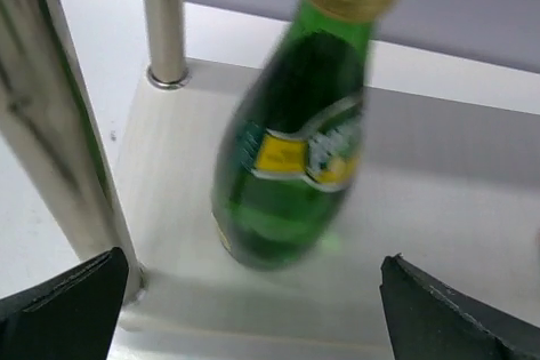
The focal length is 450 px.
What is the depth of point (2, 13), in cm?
8.1
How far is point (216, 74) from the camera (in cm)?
33.0
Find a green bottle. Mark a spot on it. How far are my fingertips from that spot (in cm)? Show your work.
Where the fingertips would meet: at (252, 264), depth: about 14.9 cm
Green bottle: at (290, 145), depth: about 16.5 cm
Ahead = object depth - fingertip depth = 16.5 - 14.9 = 1.6 cm
Right of the fingertips: about 1.3 cm
Down from the fingertips: about -4.2 cm
Straight-line distance = sqrt(ahead^2 + right^2 + down^2) = sqrt(1.6^2 + 1.3^2 + (-4.2)^2) = 4.7 cm
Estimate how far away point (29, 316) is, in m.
0.09
